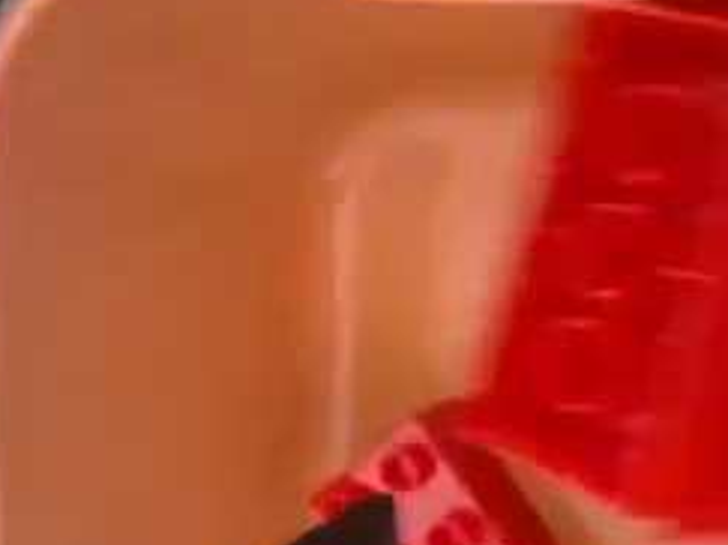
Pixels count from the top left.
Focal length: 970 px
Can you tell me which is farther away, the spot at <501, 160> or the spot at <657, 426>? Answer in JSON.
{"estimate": "spot at <501, 160>"}
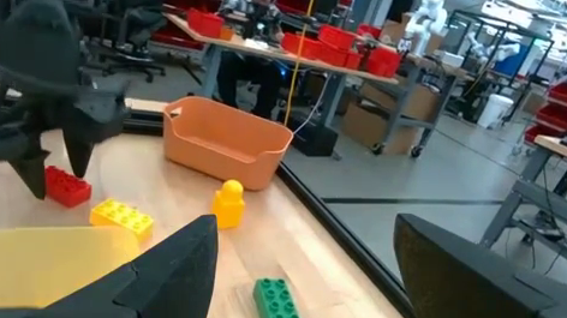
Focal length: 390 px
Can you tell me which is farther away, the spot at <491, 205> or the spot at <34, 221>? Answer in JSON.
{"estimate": "spot at <491, 205>"}
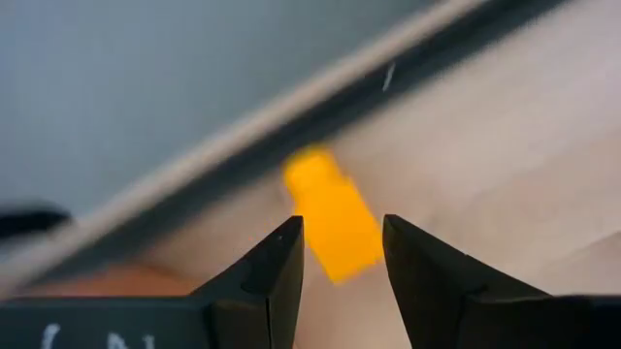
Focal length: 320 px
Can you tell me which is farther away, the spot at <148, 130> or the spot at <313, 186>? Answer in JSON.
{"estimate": "spot at <148, 130>"}
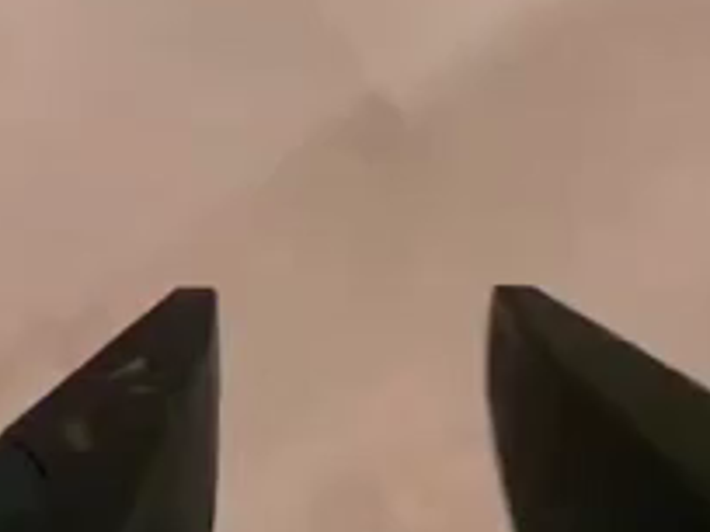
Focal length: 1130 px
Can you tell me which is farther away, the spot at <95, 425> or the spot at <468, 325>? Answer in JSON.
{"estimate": "spot at <468, 325>"}
